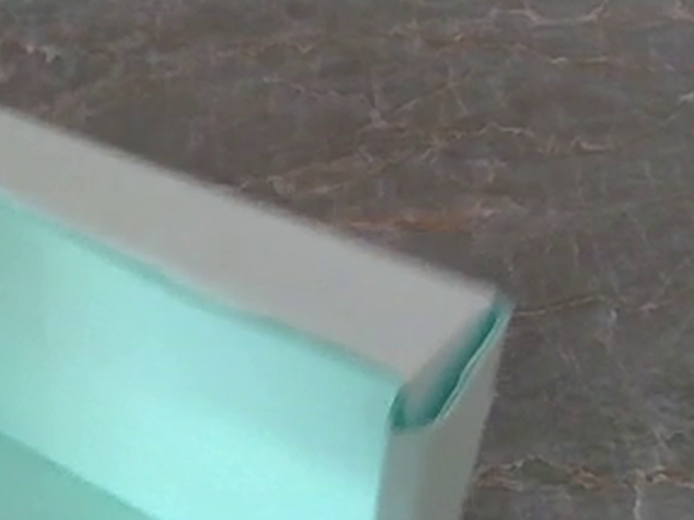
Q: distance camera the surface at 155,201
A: 17.9 cm
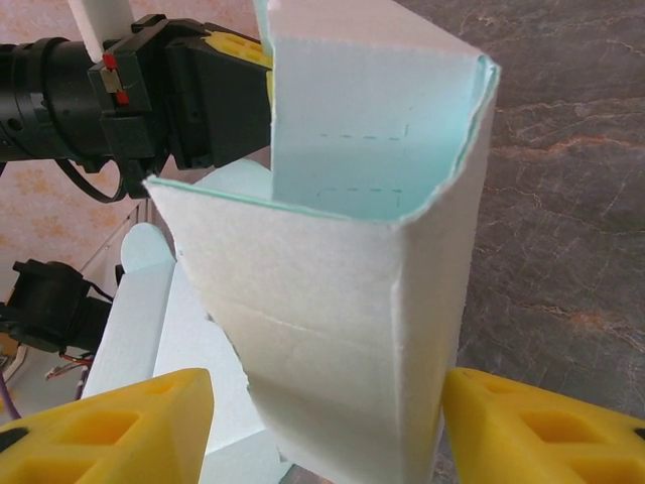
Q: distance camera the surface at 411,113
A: 6.9 cm
